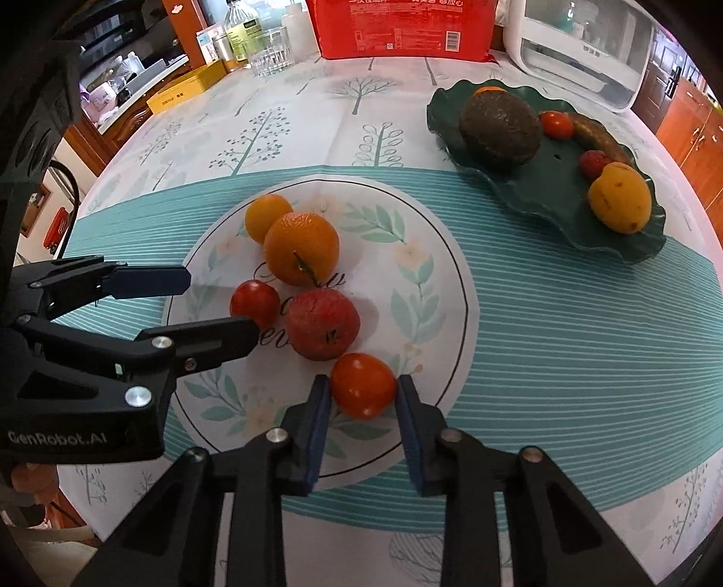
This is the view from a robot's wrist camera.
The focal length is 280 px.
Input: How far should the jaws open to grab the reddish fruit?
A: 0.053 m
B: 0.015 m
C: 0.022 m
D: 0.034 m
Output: D
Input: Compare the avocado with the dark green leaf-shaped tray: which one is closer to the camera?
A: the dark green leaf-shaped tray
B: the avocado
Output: B
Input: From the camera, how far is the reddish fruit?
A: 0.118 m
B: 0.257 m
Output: A
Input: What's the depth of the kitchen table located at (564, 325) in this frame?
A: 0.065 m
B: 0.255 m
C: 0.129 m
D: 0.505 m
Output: C
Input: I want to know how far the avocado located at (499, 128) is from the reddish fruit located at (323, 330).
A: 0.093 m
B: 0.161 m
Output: B
